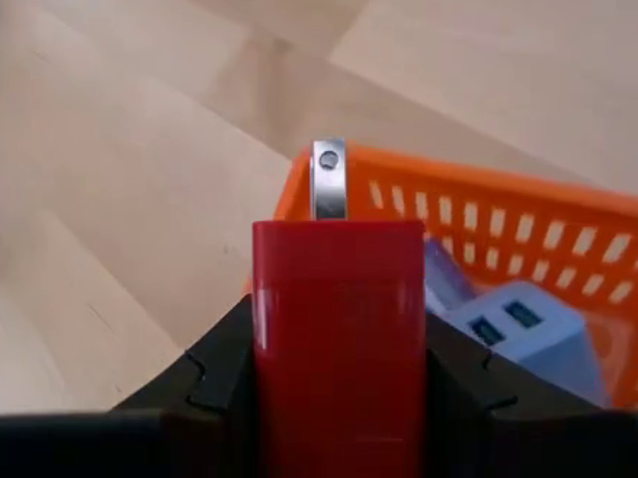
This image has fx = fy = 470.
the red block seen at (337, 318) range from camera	7.3 centimeters
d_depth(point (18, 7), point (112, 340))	10.7 centimeters
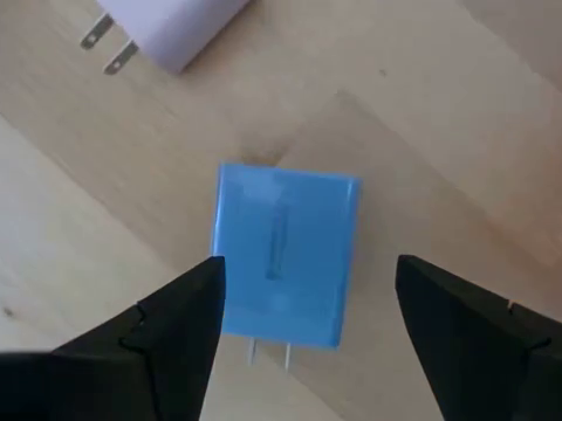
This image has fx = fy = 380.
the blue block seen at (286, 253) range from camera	10.7 centimeters
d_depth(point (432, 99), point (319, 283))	2.5 centimeters
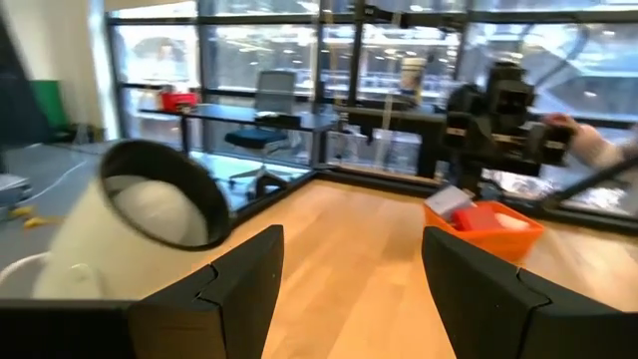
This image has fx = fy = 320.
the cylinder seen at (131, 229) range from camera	20.8 centimeters
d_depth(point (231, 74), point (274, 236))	377.7 centimeters
